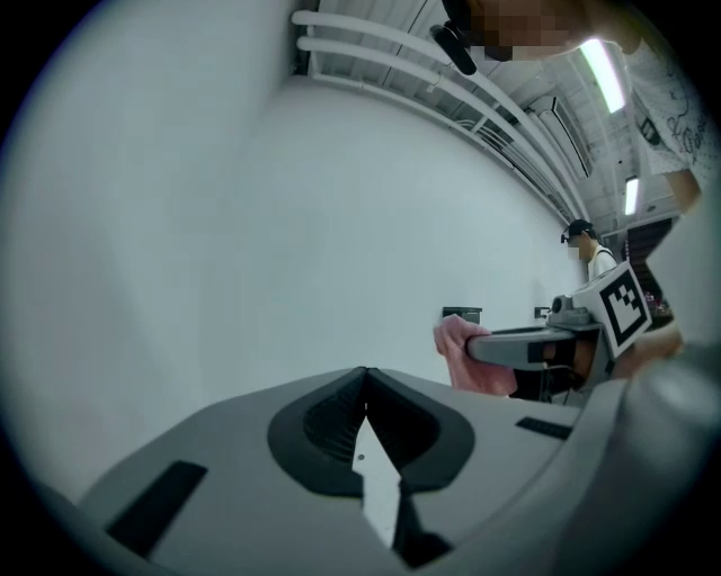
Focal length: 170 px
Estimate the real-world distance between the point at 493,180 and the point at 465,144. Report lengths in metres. The distance is about 0.385m.
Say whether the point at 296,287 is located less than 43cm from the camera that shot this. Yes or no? No
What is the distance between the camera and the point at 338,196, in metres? The depth is 0.699m.
